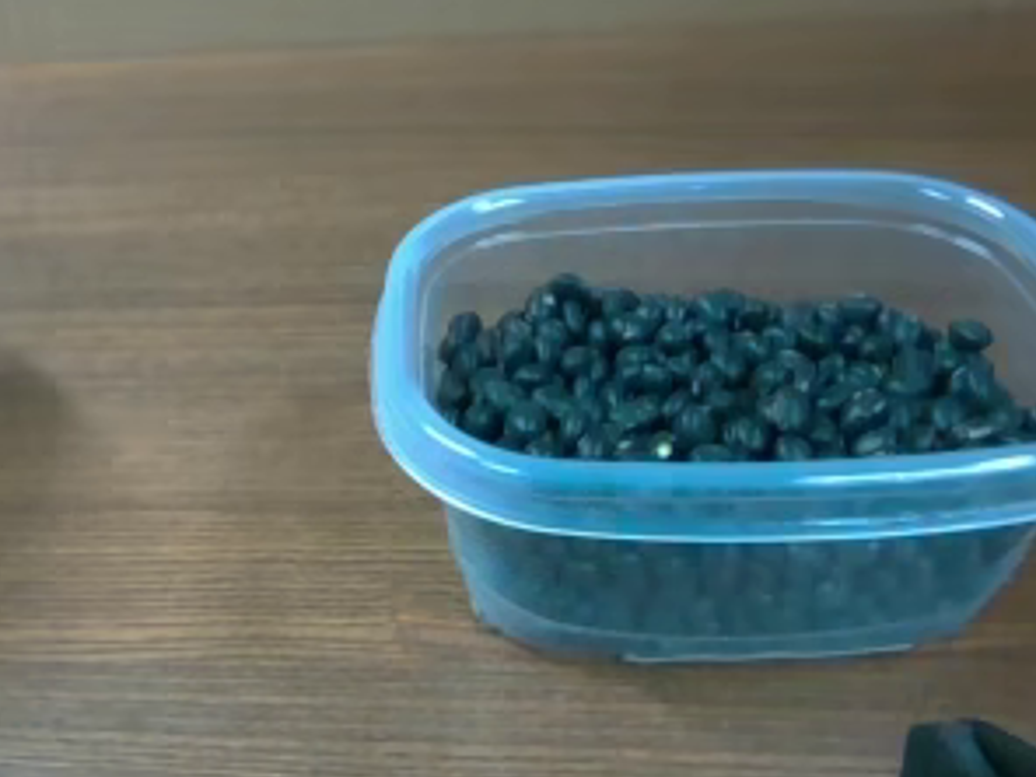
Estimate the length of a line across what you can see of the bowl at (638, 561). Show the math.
Actual size ≈ 12.3 cm
Opposite edges: (766, 173), (766, 656)
Size in the image = 656 - 173 = 483 px
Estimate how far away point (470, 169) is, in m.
0.465
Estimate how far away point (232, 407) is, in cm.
35.4
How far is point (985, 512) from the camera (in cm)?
21.0
